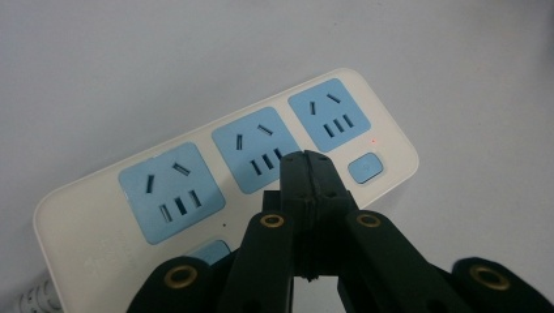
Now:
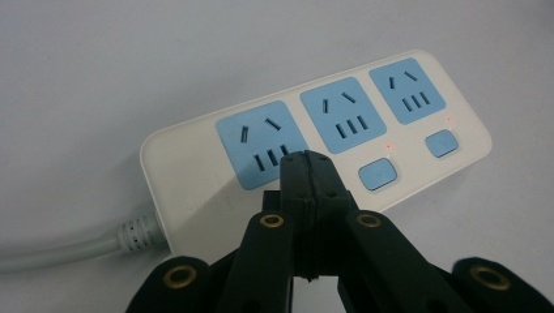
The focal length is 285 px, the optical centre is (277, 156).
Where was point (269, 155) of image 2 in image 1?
[177, 204]
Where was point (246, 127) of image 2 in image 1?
[152, 175]
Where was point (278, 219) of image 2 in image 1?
on the gripper
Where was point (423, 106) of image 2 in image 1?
[346, 129]
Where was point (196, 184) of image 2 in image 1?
[96, 245]
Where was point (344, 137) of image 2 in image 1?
[259, 174]
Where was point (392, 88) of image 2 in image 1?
[313, 113]
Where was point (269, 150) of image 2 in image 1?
[177, 198]
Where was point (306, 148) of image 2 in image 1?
[217, 190]
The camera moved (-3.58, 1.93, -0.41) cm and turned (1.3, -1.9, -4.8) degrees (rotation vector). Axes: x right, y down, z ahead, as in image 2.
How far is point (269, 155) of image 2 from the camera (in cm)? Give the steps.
Match in image 1: (177, 204)
Lens distortion: small
Corrected for the turn = (177, 204) rotated by (-1.3, 1.9, 4.8) degrees = (183, 202)
Shift in x = 183 − 269 = -86 px
Pixels from centre = 183 − 277 = -94 px
Depth = (focal length × move right − pixels from centre × move ahead) / shift = (285 × (-3.58) − (-94) × (-0.41)) / (-86) = (-1020.3 − 38.54) / (-86) = -1058.84 / (-86) = 12.3 cm
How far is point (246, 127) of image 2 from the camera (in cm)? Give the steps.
Match in image 1: (152, 175)
Lens distortion: small
Corrected for the turn = (152, 175) rotated by (-1.3, 1.9, 4.8) degrees = (162, 171)
Shift in x = 162 − 246 = -84 px
Pixels from centre = 162 − 277 = -115 px
Depth = (focal length × move right − pixels from centre × move ahead) / shift = (285 × (-3.58) − (-115) × (-0.41)) / (-84) = (-1020.3 − 47.15) / (-84) = -1067.45 / (-84) = 12.7 cm
